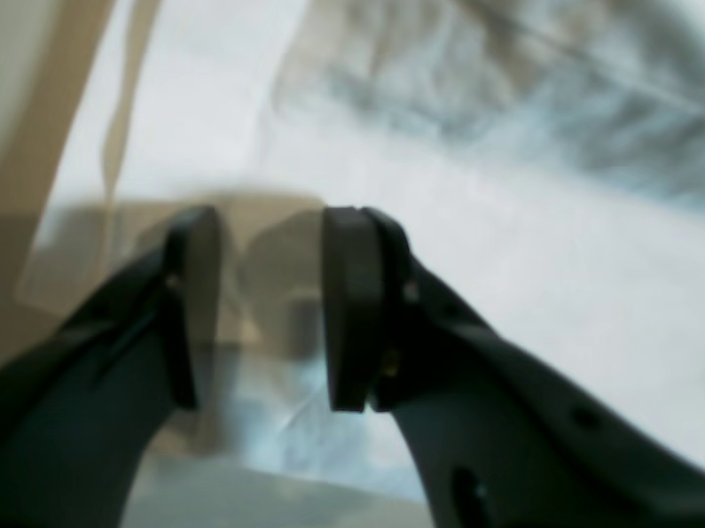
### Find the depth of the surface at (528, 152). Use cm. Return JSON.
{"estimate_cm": 13.0}

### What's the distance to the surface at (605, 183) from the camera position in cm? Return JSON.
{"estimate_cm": 13.2}

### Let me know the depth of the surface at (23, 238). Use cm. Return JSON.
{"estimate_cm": 12.1}

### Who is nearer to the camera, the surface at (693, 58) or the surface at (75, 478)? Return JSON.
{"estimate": "surface at (75, 478)"}

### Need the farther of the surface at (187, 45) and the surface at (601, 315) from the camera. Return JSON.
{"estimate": "surface at (601, 315)"}

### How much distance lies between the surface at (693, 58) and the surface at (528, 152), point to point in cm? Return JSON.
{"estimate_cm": 4.2}

